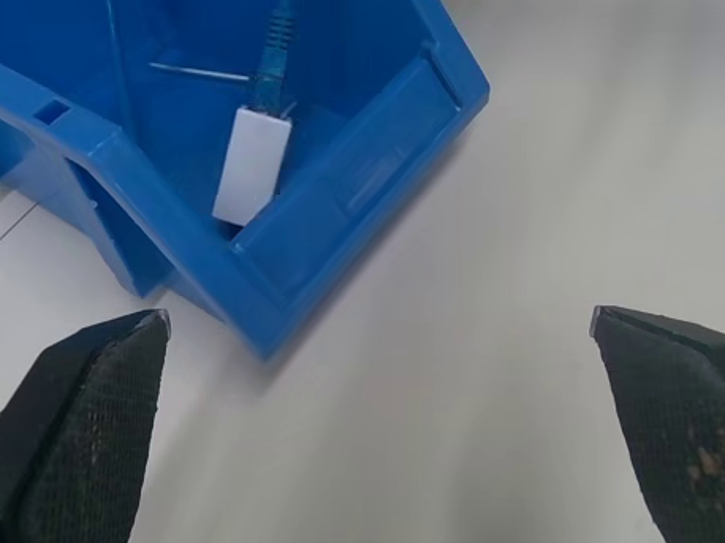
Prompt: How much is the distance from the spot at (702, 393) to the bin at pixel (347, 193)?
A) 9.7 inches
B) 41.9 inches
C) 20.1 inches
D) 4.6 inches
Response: D

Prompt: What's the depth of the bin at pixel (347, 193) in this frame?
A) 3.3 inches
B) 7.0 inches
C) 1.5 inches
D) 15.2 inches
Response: B

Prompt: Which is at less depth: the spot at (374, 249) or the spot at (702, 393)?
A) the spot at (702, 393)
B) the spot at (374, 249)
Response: A

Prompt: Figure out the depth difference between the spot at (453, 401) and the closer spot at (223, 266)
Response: 1.2 inches

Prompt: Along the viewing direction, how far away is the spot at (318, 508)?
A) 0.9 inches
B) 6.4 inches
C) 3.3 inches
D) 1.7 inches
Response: B

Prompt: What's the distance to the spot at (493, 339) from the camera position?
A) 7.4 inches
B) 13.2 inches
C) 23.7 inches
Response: A

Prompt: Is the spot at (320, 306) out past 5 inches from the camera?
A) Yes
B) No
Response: A

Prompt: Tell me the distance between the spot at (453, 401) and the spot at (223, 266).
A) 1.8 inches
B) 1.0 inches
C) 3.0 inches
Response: C

